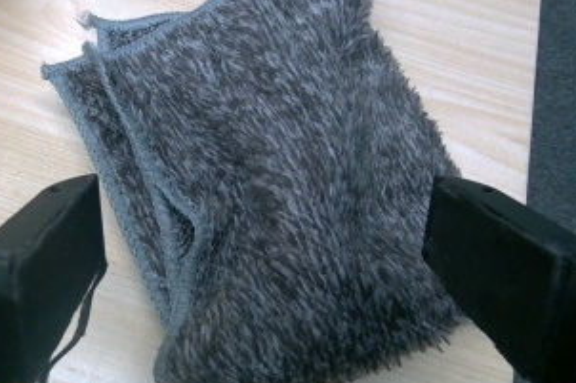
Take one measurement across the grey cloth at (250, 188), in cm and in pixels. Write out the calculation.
Real size ≈ 12.4 cm
Endpoints: (124, 235), (432, 121)
Apparent size = √((432 − 124)² + (235 − 121)²) = 328 px
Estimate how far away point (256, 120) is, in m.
0.138
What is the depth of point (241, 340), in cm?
11.2
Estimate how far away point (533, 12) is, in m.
0.200
